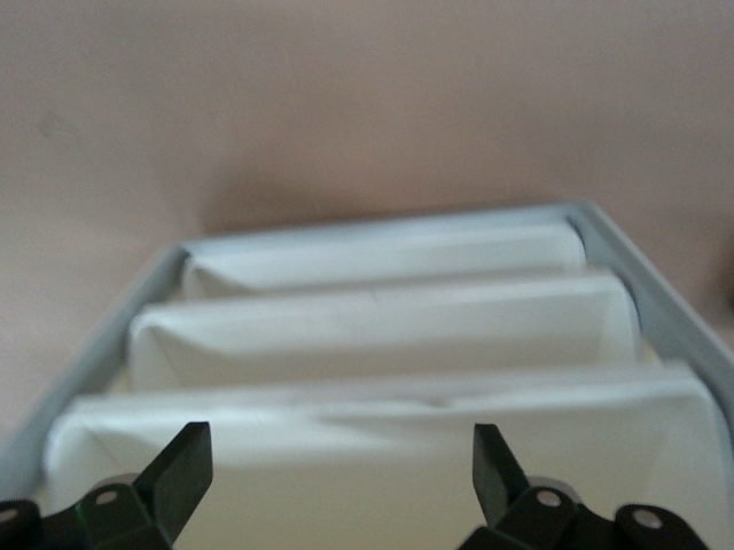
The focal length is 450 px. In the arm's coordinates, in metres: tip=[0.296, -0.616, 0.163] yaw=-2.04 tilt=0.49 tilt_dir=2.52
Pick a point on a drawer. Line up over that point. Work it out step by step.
Drawer: pixel (377, 431)
Where the gripper would land: (346, 419)
Error right in the picture ≈ 0.012 m
Error up in the picture ≈ -0.006 m
Picture right, in the arm's axes = (cos(yaw), sin(yaw)) = (cos(-2.04), sin(-2.04)) = (-0.452, -0.892)
Picture up, in the arm's axes = (-sin(yaw), cos(yaw)) = (0.892, -0.452)
Move = error right × picture right + error up × picture up = 0.012 × (-0.452, -0.892) + (-0.006) × (0.892, -0.452) = (-0.011, -0.008) m
New position = tip + move = (0.296, -0.616) + (-0.011, -0.008) = (0.285, -0.624) m
Length of the move = √((-0.011)² + (-0.008)²) = 0.014 m
Lined up before the move (within 0.02 m)? 0.014 < 0.02, so yes
